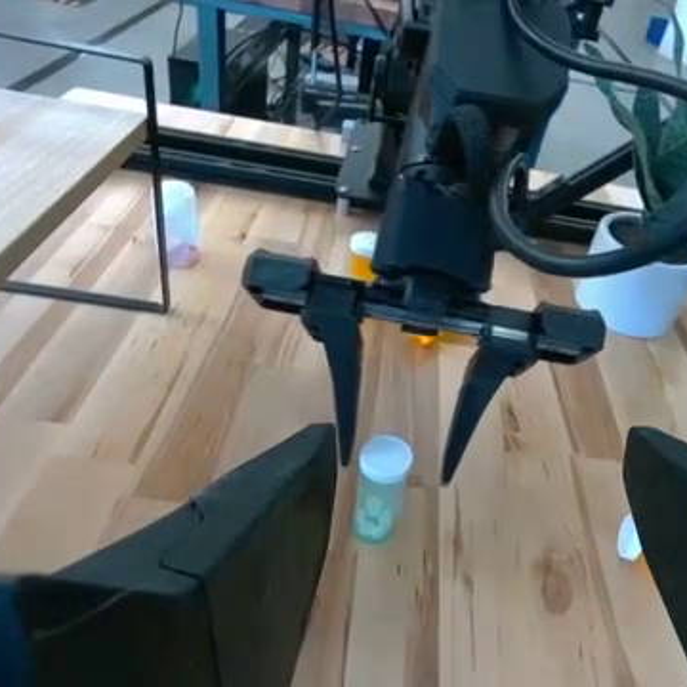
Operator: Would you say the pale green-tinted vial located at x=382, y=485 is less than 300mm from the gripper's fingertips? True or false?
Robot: True
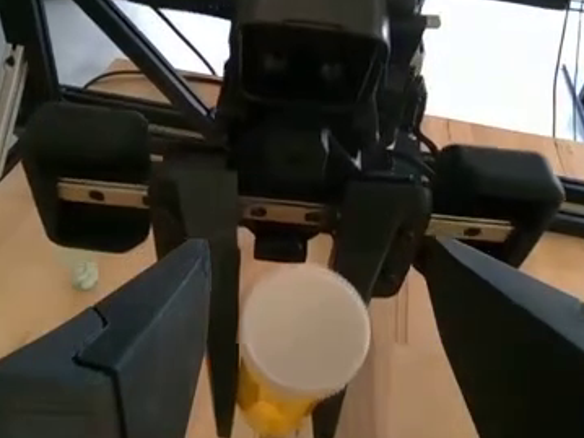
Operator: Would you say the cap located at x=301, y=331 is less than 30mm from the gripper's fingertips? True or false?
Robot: True
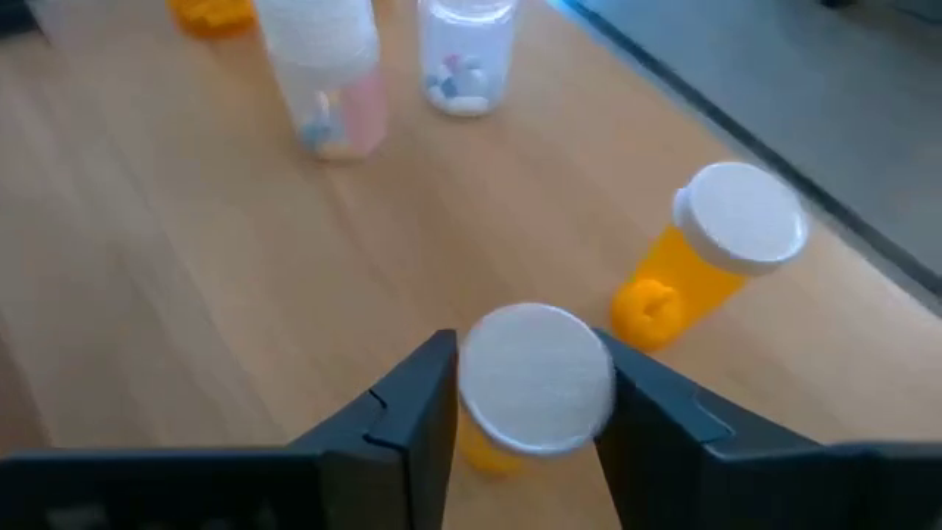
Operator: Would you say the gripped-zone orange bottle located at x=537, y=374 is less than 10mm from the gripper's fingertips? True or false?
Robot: False
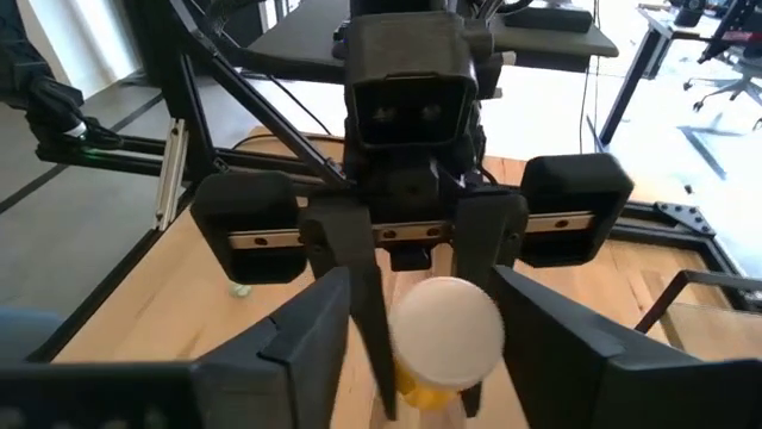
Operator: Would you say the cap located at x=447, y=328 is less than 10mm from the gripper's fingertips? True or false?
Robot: False
